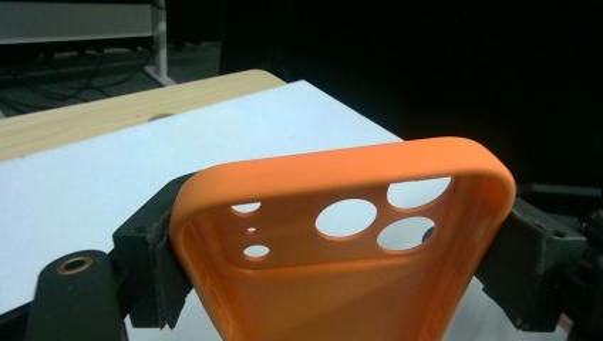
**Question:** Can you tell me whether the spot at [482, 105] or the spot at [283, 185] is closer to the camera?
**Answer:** The spot at [283, 185]

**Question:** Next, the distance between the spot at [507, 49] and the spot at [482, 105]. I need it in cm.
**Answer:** About 14 centimetres

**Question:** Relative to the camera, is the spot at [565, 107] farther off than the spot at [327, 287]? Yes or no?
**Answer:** Yes

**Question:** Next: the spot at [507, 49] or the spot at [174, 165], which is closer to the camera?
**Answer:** The spot at [174, 165]

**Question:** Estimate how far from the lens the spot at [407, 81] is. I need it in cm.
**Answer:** About 98 centimetres

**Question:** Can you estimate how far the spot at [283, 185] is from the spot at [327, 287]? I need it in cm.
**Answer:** About 5 centimetres

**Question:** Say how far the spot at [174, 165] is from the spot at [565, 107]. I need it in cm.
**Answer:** About 83 centimetres

